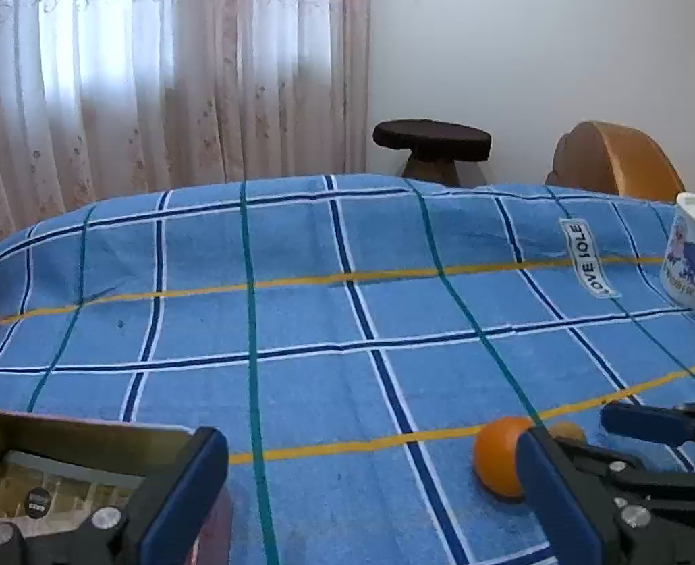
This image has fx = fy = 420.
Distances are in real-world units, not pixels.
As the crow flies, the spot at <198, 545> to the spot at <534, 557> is 14 cm.
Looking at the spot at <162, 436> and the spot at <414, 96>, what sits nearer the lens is the spot at <162, 436>.
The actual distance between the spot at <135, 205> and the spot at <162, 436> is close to 27 cm.
